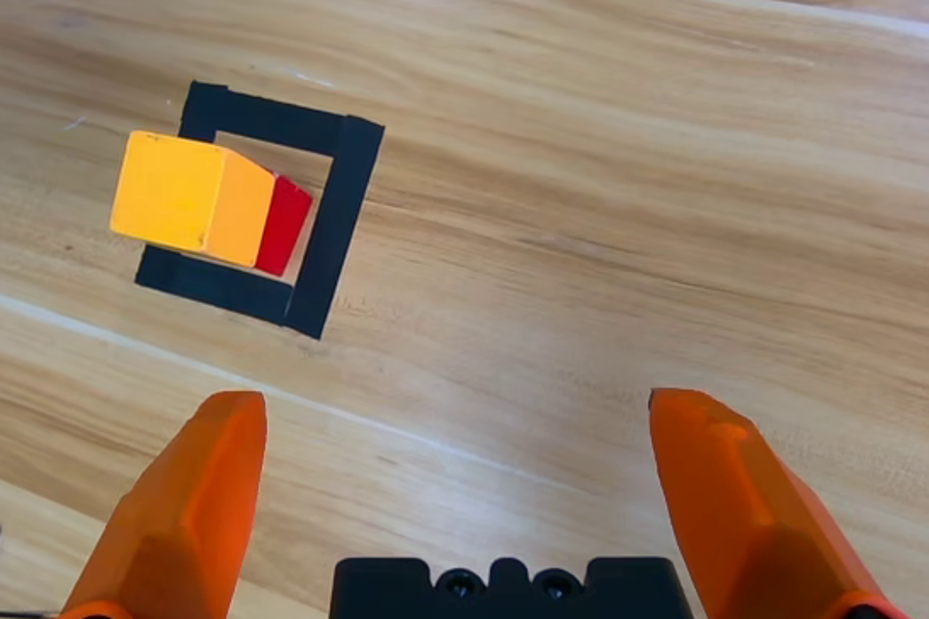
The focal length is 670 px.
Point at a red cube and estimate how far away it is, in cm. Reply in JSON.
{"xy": [283, 225], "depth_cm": 28.8}
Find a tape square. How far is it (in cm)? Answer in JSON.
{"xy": [334, 228], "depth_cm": 30.8}
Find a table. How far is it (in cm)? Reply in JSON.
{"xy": [654, 210], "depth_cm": 28.0}
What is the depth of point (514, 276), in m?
0.291
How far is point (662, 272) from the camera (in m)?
0.279
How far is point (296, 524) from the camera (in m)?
0.310
